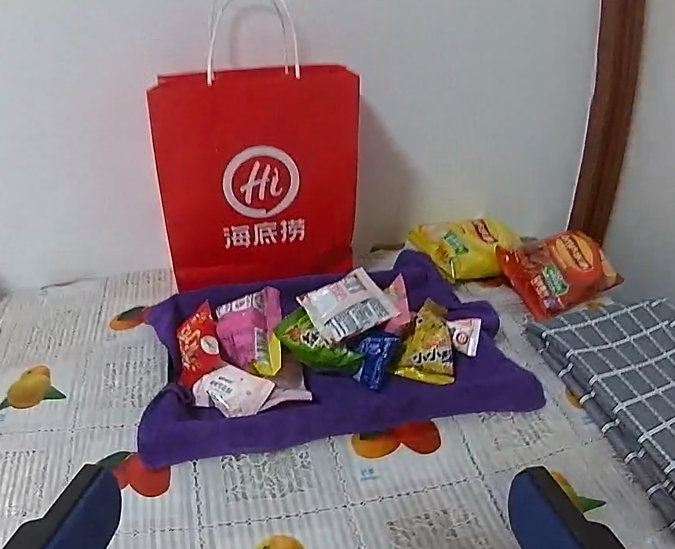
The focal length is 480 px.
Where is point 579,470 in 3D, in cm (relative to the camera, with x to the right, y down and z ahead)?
(23.4, 17.9, 38.8)

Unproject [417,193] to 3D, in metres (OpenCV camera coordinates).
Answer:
(0.123, -0.126, 0.731)

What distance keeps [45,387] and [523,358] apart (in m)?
0.545

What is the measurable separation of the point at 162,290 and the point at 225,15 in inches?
14.67

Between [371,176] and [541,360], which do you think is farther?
[371,176]

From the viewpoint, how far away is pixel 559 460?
15.69 inches

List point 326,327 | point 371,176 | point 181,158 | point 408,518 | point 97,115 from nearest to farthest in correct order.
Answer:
point 408,518 < point 326,327 < point 181,158 < point 97,115 < point 371,176

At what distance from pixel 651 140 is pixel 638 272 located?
23.1 centimetres

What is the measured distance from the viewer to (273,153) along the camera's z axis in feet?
1.680

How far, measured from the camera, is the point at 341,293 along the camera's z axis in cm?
46.7

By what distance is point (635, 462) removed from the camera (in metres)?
0.378

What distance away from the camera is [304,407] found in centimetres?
40.7

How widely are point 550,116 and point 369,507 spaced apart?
67.3cm

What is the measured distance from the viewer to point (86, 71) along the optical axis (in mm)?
506

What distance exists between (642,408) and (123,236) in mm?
684

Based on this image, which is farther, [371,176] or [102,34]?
[371,176]

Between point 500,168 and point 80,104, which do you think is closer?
point 80,104

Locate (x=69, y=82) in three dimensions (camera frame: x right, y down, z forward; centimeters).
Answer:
(-33.0, -25.3, 50.5)

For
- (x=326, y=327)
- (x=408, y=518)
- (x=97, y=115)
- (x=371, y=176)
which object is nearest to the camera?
(x=408, y=518)

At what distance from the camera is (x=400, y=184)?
0.716 m

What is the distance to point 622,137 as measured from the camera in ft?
2.330

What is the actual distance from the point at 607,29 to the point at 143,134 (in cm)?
74.2

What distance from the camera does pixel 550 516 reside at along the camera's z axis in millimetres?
84
